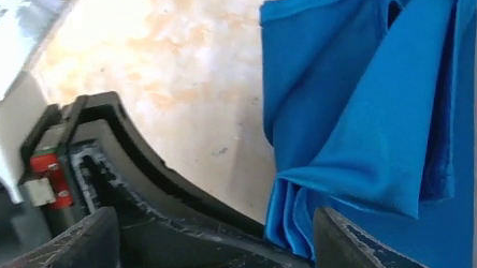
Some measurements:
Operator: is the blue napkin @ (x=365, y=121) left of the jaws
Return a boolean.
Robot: False
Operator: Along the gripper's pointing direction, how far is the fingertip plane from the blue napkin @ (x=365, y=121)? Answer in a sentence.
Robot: Counting only the direction the gripper points, the blue napkin @ (x=365, y=121) is ahead of the jaw tips by 3 centimetres.
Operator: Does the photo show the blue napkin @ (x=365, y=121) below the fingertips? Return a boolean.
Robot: False.
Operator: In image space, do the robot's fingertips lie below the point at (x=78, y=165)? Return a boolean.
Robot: True.
